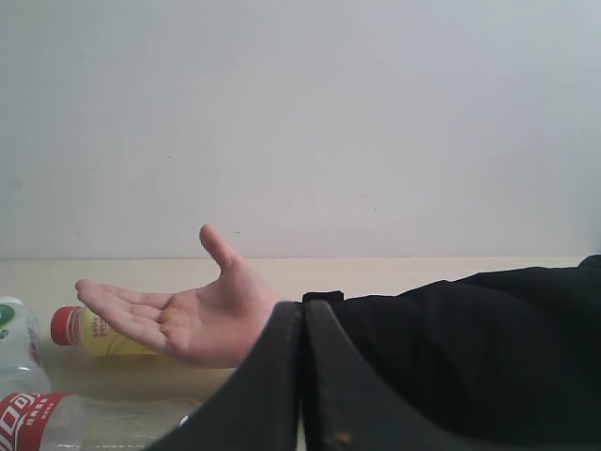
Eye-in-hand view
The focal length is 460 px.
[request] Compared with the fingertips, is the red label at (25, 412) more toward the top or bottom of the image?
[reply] bottom
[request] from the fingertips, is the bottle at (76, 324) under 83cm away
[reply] yes
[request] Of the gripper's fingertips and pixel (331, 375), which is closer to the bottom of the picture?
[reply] pixel (331, 375)
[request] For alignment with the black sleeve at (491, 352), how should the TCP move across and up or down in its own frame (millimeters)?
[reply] right 110, then down 96
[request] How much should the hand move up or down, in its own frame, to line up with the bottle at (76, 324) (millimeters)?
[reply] down 209
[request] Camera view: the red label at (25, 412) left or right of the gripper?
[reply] left
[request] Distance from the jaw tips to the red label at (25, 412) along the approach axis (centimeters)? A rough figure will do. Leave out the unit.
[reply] 17
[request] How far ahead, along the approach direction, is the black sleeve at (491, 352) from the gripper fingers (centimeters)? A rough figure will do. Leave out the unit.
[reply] 12
